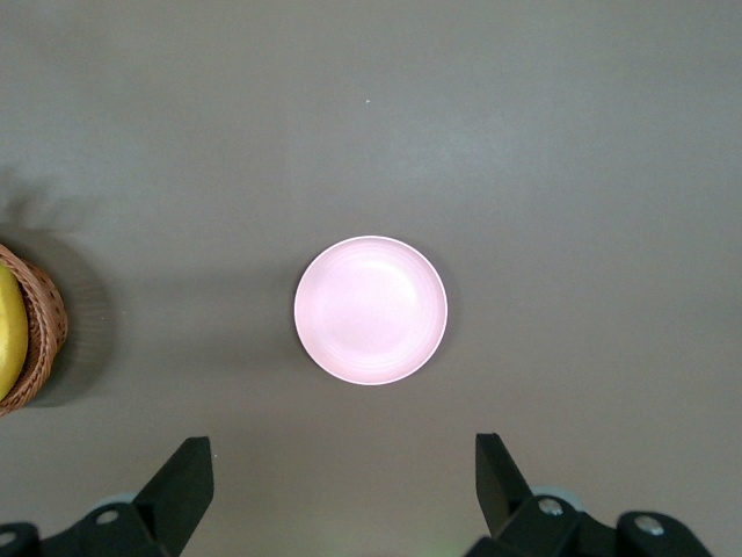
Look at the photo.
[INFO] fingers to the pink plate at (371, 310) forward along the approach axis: 43 centimetres
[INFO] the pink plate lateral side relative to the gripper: right
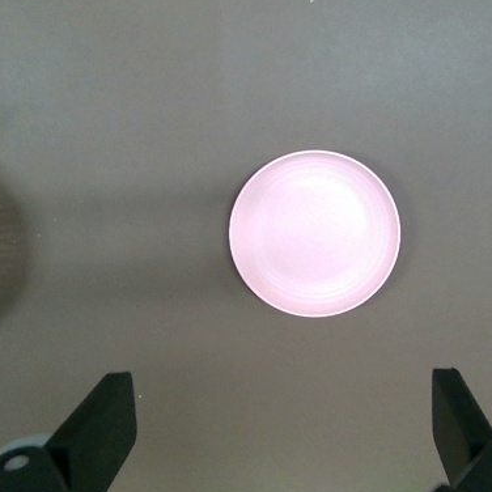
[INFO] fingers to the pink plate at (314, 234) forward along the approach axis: 43 centimetres
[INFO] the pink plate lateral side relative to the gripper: right
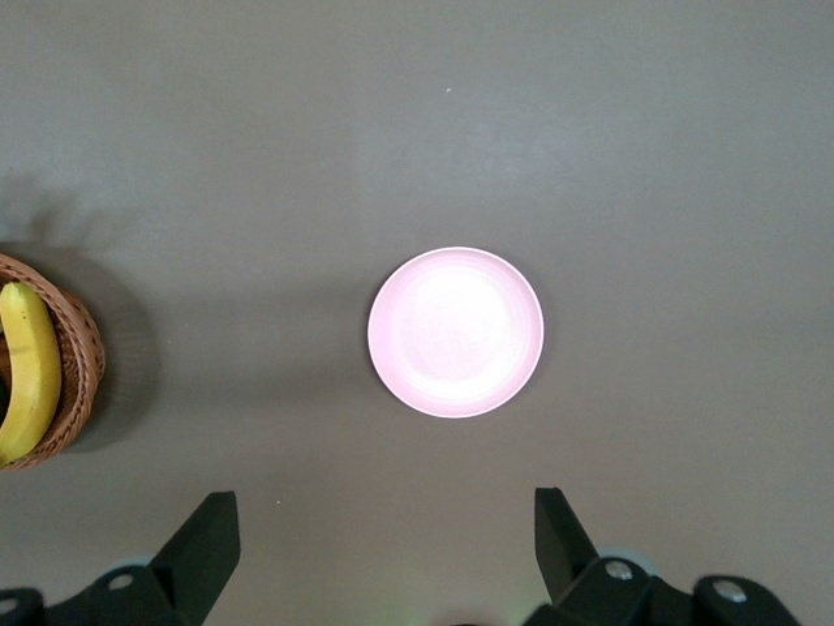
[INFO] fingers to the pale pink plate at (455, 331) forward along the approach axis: 42 centimetres
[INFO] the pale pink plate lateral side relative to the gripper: right
